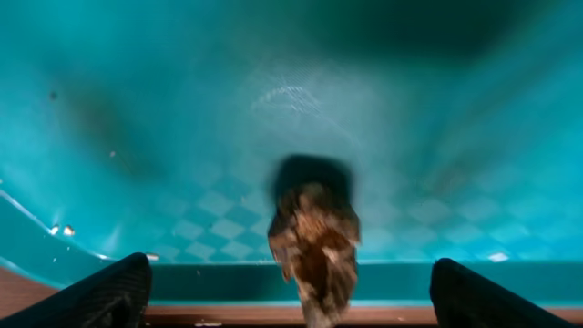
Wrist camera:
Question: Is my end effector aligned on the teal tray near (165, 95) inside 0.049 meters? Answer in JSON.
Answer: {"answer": false}

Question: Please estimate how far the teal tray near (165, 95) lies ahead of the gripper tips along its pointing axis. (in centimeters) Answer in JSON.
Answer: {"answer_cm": 0.9}

